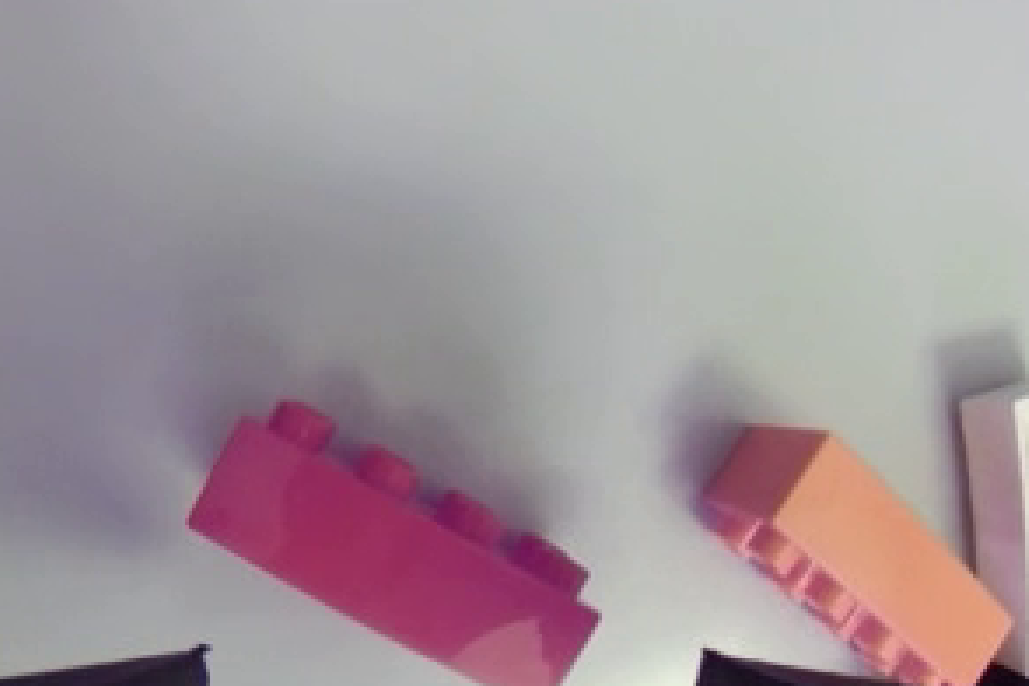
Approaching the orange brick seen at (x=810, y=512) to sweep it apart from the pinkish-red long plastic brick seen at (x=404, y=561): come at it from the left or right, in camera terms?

left

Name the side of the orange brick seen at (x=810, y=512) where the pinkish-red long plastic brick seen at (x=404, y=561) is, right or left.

left

